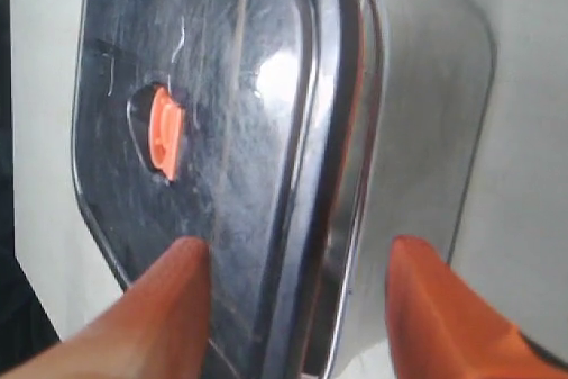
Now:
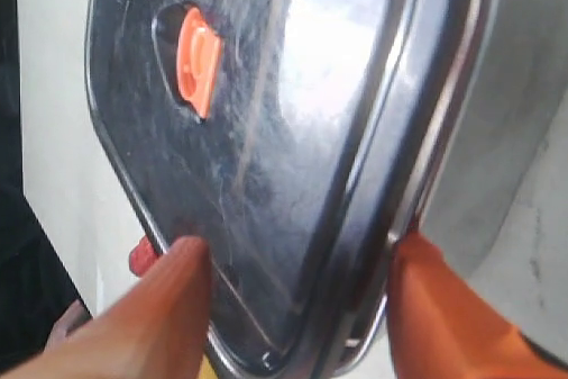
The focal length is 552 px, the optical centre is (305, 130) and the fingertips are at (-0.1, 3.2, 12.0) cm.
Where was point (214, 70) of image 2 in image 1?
[179, 136]
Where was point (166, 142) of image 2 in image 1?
[142, 210]
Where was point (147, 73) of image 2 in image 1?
[124, 150]
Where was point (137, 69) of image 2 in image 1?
[116, 148]
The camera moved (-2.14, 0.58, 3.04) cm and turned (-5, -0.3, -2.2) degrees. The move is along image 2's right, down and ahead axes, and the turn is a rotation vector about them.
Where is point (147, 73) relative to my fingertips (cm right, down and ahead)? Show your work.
Same point in image 1: (124, 150)
Lens distortion: small
Corrected for the turn = (124, 150) rotated by (5, 0.3, 2.2) degrees = (127, 95)
Shift in y = 95 − 73 = 22 px
Pixels from centre = 95 − 130 = -35 px
Depth = (focal length × move down − pixels from centre × move ahead) / shift = (552 × 0.58 − (-35) × 3.04) / 22 = (320.16 − (-106.4)) / 22 = 426.56 / 22 = 19.4 cm
Right of the camera = (x − centre x) × depth / focal length = (147 − 305) × 19.4 / 552 = -5.6 cm
Down from the camera = (y − centre y) × depth / focal length = (73 − 130) × 19.4 / 552 = -2.0 cm
From the fingertips = (right, down, depth) − fingertips = (-5.6, -2.0, 19.4) − (-0.1, 3.2, 12.0) = (-5.5, -5.2, 7.4) cm
Between the fingers? no
